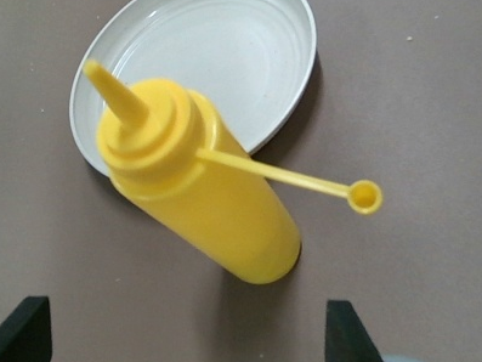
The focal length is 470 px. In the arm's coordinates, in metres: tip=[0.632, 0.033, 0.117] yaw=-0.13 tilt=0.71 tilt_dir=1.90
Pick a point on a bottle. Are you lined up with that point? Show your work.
Bottle: at (198, 187)
Where the gripper would land if lowered vertically: (279, 341)
Gap right in the image ≈ 0.009 m, ignoring height (the point only appears left of the landing spot because of the viewpoint)
Gap up in the image ≈ 0.039 m
Image right, in the arm's axes = (cos(yaw), sin(yaw)) = (cos(-0.13), sin(-0.13)) = (0.992, -0.130)
Image up, in the arm's axes = (-sin(yaw), cos(yaw)) = (0.130, 0.992)
Move = gap right · image right + gap up · image up = 0.009 · (0.992, -0.130) + 0.039 · (0.130, 0.992) = (0.014, 0.038) m
Target = tip + move = (0.632, 0.033) + (0.014, 0.038) = (0.646, 0.071) m
Length of the move = √(0.014² + 0.038²) = 0.040 m
Lined up (within 0.02 m)? 0.040 ≥ 0.02, so no
